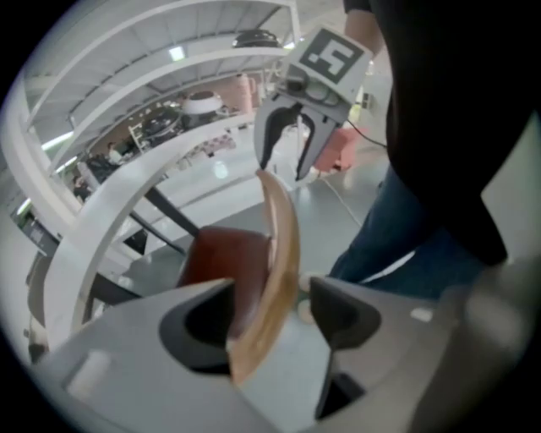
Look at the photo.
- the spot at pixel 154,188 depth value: 12.4 in.
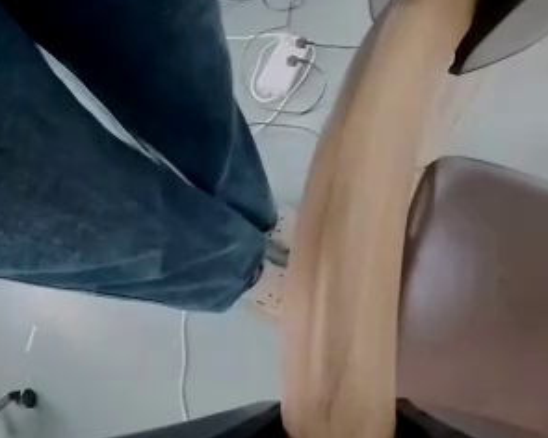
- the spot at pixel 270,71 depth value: 34.9 in.
